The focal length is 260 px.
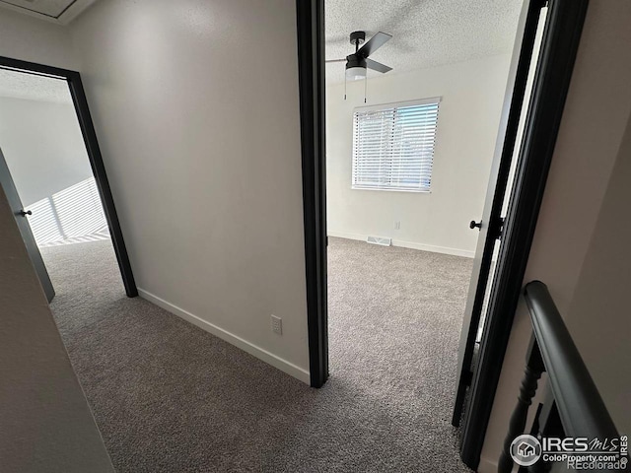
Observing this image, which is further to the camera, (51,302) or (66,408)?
(51,302)

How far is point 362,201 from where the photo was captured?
4254 mm

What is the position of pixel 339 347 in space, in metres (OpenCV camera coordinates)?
(0.18, 0.84, 1.93)

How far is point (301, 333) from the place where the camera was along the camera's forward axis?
5.02 feet

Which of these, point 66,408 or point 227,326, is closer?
point 66,408

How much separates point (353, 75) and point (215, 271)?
2.18m

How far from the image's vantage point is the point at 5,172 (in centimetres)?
229

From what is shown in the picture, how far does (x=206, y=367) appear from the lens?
1753 mm

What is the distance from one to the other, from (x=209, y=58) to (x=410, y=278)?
8.99 ft

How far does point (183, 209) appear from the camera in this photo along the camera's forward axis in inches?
74.0

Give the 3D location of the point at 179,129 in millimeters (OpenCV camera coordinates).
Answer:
(-876, -692, 1654)

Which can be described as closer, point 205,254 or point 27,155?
point 205,254

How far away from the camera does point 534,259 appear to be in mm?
838

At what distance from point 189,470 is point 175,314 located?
143 centimetres

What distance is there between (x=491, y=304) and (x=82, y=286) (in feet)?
13.1

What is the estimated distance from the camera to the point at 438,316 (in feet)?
7.43

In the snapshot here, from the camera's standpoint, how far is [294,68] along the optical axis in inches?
43.5

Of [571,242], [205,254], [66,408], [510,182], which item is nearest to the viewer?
[66,408]

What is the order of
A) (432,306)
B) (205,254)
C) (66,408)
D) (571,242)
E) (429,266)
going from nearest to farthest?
(66,408), (571,242), (205,254), (432,306), (429,266)

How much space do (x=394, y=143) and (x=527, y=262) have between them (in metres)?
3.30

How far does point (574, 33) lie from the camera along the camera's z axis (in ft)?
2.15

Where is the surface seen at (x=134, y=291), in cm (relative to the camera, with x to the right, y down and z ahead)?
(-189, 57, 268)

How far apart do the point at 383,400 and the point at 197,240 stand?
1613 mm
